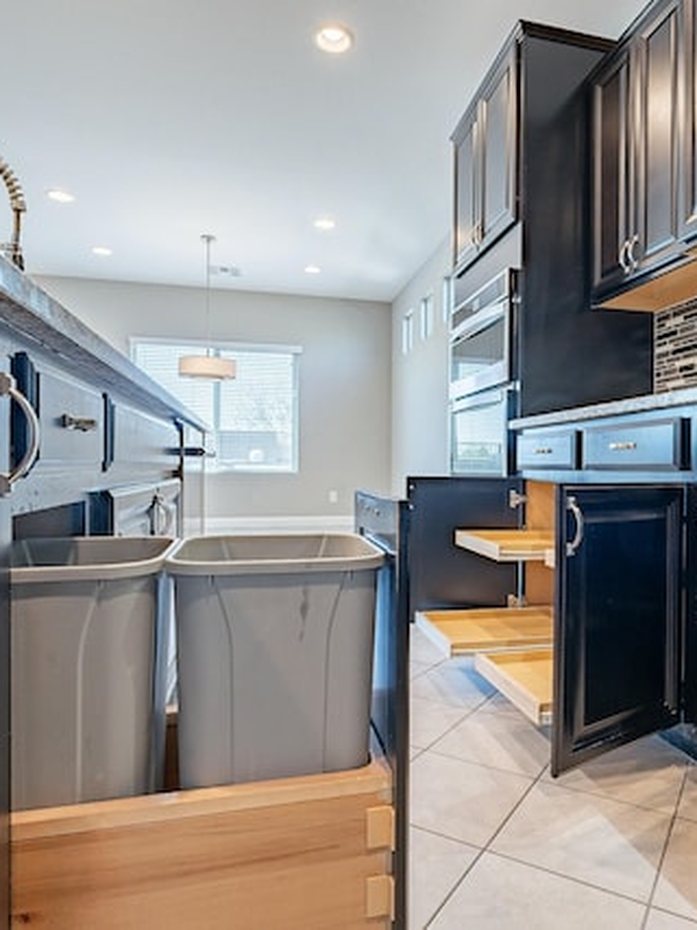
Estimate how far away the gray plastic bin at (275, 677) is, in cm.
75.5
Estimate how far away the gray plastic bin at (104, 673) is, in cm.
69.4
